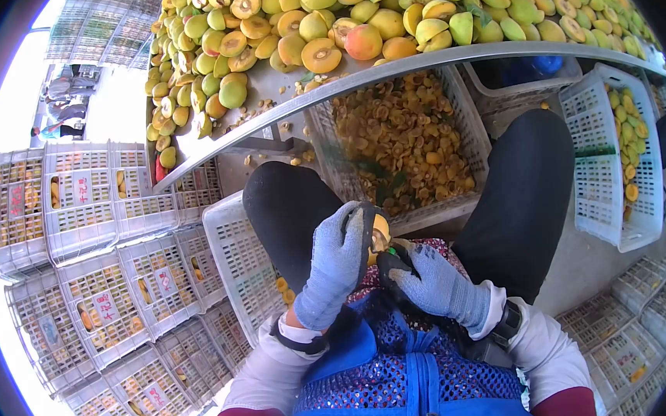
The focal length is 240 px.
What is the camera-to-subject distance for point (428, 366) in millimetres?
164

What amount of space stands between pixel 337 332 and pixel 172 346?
792 millimetres

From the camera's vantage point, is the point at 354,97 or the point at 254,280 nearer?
the point at 354,97

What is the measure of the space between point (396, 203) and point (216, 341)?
3.115 feet

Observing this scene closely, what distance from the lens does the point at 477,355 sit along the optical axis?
0.186 m

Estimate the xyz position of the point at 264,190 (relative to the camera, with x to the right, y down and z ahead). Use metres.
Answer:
(-0.115, -0.030, 0.392)

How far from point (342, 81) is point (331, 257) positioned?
24.5 centimetres

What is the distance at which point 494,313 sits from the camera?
0.664ft

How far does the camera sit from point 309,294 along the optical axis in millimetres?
255

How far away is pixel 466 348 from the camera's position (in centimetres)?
21.0

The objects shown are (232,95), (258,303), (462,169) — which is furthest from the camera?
(258,303)

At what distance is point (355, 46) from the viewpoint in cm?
30.6

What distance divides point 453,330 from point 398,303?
0.276ft

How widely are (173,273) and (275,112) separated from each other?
76.2 cm

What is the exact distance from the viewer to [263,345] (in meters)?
0.267

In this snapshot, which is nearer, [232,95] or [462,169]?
[232,95]

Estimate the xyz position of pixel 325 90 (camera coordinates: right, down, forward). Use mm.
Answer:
(-12, -173, 322)

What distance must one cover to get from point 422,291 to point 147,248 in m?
0.891

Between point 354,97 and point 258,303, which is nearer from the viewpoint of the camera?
point 354,97

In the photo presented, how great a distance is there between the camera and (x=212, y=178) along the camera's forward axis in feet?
3.240

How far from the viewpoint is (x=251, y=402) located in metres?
0.206

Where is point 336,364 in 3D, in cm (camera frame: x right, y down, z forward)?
(0.3, 19.2, 24.7)

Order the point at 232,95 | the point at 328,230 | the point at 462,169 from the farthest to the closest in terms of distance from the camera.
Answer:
the point at 462,169 > the point at 232,95 > the point at 328,230
